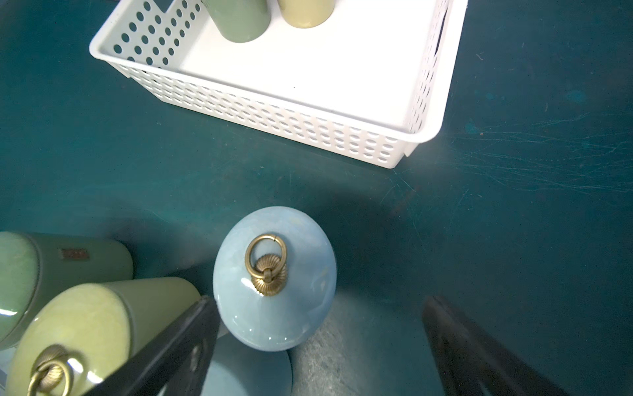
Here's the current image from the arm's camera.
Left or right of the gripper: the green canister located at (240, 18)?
left
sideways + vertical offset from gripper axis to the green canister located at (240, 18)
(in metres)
0.099m left, 0.142m up
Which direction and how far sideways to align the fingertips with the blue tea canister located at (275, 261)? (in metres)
0.026m left
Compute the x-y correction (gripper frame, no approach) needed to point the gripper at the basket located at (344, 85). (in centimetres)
3.3cm right, 7.1cm up
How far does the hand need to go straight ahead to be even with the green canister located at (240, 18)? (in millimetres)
279mm
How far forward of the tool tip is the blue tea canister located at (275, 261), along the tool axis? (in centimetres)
4.0cm
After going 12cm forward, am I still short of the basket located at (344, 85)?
yes
